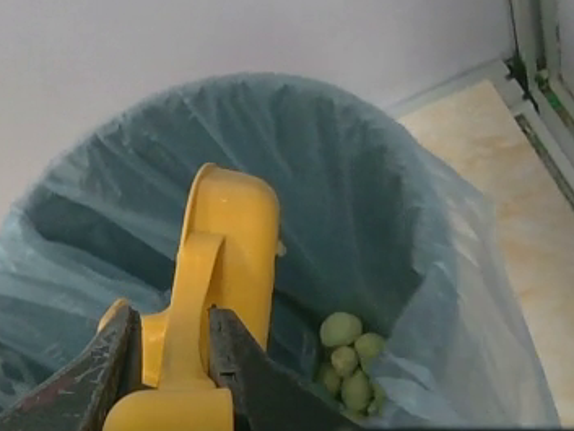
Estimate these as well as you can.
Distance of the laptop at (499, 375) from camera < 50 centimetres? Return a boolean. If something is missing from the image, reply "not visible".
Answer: not visible
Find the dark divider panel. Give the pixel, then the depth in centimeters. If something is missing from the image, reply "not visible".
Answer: not visible
What's the z-distance of the scoop at (221, 246) from the camera? If something is missing from the image, reply "not visible".
Answer: That's 19.7 centimetres.
